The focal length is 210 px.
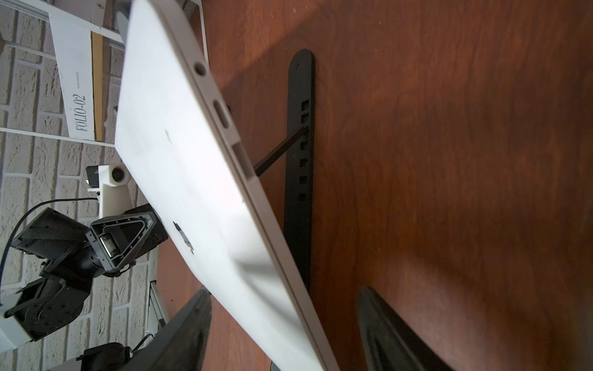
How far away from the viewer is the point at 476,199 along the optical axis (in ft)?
0.31

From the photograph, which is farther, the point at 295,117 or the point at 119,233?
the point at 119,233

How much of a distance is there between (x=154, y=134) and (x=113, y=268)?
0.26m

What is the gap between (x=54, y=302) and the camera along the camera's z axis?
301mm

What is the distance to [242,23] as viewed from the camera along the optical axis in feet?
0.99

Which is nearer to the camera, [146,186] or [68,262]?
[146,186]

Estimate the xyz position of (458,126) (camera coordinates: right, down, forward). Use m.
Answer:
(0.084, -0.025, 0.102)

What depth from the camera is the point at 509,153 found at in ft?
0.29

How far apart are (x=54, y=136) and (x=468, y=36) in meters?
0.86

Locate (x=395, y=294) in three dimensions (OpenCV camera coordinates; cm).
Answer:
(6.2, 6.0, 11.9)

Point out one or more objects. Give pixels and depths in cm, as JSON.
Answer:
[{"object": "black folding stand", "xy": [300, 161], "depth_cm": 18.4}]

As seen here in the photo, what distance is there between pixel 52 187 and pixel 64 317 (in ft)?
1.40

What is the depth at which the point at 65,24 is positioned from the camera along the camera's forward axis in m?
0.29

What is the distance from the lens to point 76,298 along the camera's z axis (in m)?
0.32

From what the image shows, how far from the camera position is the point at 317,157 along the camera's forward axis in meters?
0.17

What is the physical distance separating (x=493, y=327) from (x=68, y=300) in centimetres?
48.2

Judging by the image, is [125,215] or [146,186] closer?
[146,186]

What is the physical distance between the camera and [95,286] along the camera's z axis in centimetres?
61.5
